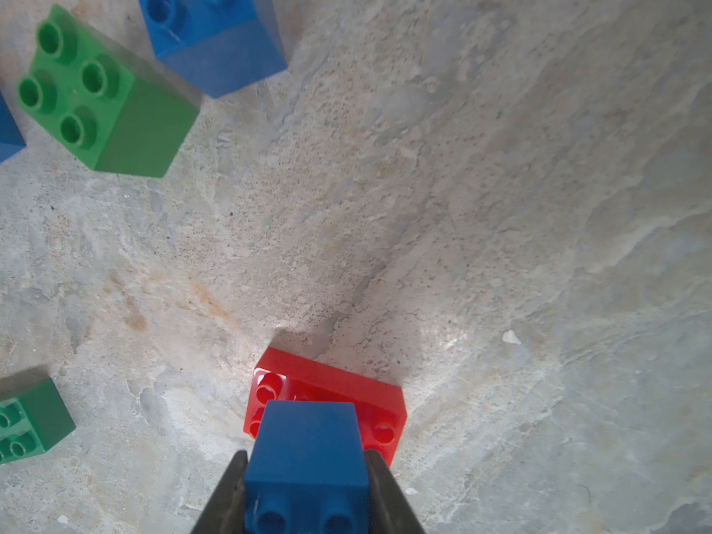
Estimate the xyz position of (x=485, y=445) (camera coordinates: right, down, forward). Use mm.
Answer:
(56, 75, 150)

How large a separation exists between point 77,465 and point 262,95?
217 mm

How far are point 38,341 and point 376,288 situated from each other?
179 millimetres

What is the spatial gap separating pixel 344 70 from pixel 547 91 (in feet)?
0.23

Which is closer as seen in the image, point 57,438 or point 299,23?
point 299,23

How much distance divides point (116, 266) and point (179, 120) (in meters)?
0.07

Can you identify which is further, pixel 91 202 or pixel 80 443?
pixel 80 443

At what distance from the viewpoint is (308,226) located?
131mm

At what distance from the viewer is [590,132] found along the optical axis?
4.87 inches

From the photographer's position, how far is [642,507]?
154 millimetres

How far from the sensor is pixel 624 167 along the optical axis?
12.6 cm

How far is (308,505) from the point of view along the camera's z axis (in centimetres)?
6.8

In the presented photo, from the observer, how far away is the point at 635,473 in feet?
0.49

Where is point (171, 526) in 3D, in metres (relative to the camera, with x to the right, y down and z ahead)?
(-0.109, 0.142, 0.168)

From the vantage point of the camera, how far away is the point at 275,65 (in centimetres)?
11.4

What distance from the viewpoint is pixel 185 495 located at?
0.16 metres

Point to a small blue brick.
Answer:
(308, 438)

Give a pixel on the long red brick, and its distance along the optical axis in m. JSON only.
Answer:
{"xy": [361, 392], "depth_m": 0.128}
